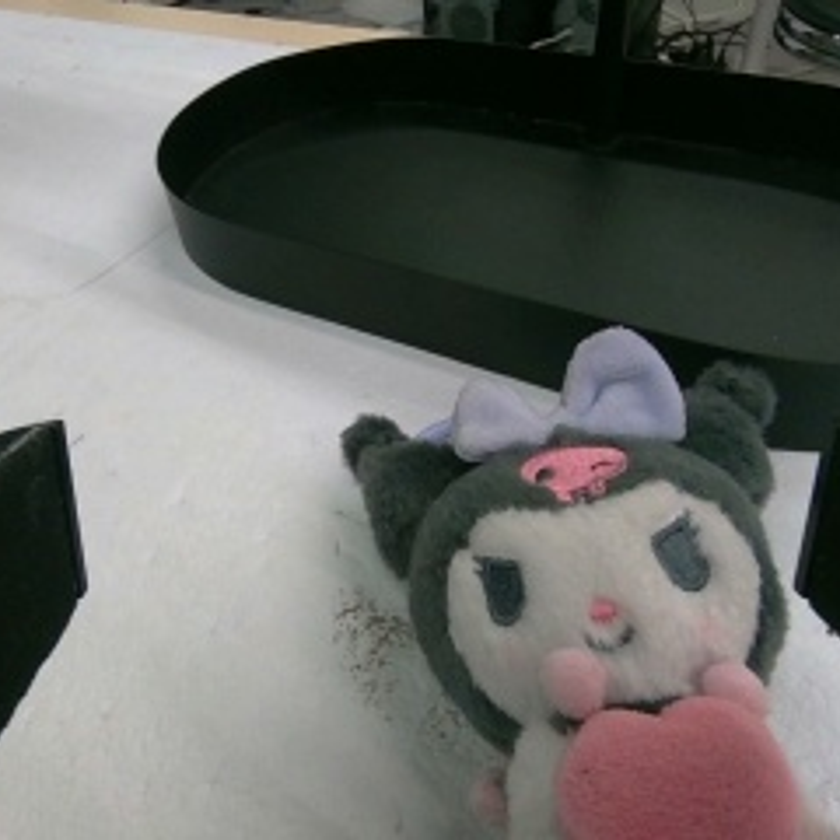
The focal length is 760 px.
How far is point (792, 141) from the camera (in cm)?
27.7
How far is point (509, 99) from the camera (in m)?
0.325
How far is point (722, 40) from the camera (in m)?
1.791
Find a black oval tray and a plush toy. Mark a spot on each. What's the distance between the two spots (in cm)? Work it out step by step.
Black oval tray: pixel (484, 201), depth ≈ 28.7 cm
Plush toy: pixel (565, 516), depth ≈ 12.4 cm
Difference in the image plane ≈ 9.9 cm
Depth difference = 28.7 − 12.4 = 16.3 cm
Total distance = √(difference in the image plane² + depth difference²) = √(9.9² + 16.3²) = 19.1 cm
